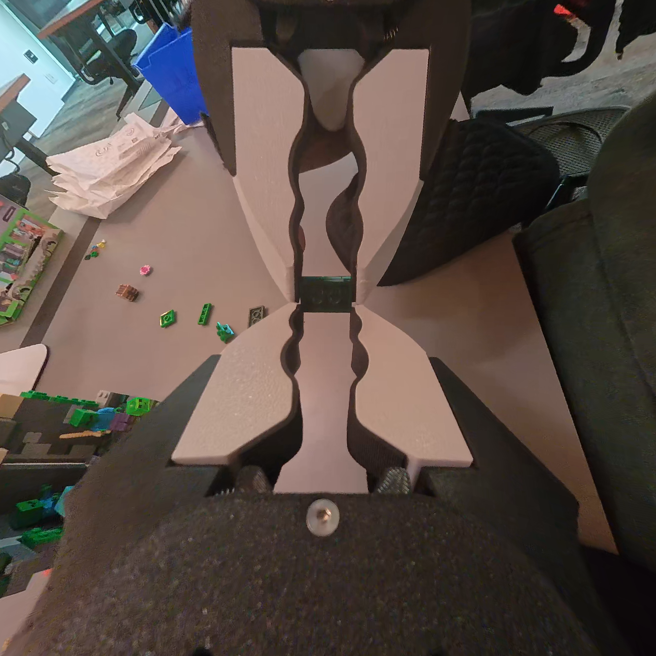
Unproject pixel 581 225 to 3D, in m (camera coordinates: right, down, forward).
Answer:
(0.152, -0.062, 0.166)

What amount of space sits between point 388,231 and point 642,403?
146 mm

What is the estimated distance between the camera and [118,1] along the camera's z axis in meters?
2.062

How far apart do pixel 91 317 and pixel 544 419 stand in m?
0.482

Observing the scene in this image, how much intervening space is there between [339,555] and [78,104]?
241.14 inches

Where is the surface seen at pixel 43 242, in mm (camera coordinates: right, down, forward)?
(-487, -146, 471)

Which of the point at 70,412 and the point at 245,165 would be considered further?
the point at 70,412

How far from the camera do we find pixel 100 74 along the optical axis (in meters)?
2.486

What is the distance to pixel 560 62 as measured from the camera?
61.6 cm

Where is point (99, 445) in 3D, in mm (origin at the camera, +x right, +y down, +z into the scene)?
(-213, 109, 256)

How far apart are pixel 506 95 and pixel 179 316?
1.683 metres

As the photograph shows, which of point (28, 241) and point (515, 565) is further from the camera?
point (28, 241)

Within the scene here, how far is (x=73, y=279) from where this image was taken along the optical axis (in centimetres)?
41.8

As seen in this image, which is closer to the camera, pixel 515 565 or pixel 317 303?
pixel 515 565

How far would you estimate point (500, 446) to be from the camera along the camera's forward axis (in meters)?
0.066

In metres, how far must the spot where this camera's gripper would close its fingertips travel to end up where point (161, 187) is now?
0.466

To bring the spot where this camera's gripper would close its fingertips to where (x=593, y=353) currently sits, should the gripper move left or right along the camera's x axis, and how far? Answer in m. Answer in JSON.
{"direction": "right", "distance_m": 0.146}

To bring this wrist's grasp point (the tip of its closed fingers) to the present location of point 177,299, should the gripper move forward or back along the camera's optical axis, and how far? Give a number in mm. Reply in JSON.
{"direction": "forward", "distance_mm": 174}

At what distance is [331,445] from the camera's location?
19.3 cm

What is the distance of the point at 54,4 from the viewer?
2413 millimetres

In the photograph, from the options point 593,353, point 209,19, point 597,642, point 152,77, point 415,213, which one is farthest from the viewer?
point 152,77

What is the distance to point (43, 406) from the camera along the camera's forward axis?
0.220 metres

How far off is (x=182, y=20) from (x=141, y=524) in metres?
0.627

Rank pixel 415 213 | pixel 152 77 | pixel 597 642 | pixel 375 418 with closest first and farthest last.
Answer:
1. pixel 597 642
2. pixel 375 418
3. pixel 415 213
4. pixel 152 77

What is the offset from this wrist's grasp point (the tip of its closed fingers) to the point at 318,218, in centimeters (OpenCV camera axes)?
(-0.9, -10.8, 15.2)

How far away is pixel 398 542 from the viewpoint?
46 mm

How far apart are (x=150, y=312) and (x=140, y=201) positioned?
253 mm
